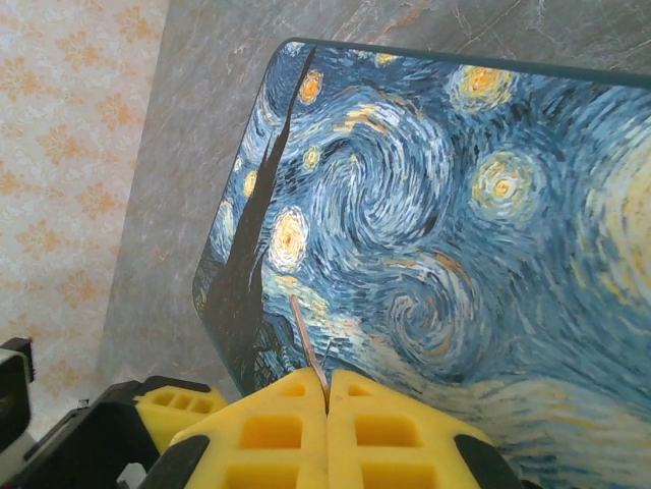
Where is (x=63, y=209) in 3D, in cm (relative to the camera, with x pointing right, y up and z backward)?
(-40.0, 4.8, -59.3)

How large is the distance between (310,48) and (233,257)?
87mm

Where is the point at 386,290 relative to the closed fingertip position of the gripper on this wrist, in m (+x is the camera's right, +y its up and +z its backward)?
(0.014, 0.022, -0.009)

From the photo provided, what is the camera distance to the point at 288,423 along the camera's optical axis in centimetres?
7.2

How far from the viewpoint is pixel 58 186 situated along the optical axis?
58.6cm

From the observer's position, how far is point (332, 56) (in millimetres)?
134

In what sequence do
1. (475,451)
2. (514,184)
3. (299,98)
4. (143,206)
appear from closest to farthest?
(475,451) → (514,184) → (299,98) → (143,206)

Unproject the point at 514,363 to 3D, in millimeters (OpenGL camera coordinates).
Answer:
(35, -23, -76)

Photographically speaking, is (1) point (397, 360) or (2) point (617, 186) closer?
(2) point (617, 186)

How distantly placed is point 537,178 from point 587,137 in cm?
1.1

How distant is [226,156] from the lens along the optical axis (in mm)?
363

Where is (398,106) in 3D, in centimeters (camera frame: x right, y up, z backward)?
(1.9, 3.7, -10.9)

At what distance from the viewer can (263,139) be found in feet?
0.531

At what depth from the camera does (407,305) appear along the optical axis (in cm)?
9.7

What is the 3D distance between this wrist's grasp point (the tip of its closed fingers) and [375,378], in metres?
0.014

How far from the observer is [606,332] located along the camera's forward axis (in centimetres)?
6.6

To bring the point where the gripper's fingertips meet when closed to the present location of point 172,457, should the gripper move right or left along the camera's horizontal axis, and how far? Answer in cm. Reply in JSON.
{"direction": "left", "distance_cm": 2.4}

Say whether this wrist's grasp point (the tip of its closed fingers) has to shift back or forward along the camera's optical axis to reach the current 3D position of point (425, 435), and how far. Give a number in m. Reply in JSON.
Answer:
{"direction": "back", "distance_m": 0.029}

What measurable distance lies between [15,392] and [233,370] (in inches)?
3.96

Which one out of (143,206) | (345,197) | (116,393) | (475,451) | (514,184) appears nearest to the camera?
(475,451)

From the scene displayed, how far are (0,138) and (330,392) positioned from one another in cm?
66.5

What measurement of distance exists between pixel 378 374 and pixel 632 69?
5.22 inches

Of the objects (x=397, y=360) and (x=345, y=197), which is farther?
(x=345, y=197)

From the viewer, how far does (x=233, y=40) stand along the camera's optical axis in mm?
392

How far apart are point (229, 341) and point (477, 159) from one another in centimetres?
11.7

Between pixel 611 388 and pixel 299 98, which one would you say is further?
pixel 299 98

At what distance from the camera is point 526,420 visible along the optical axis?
73 mm
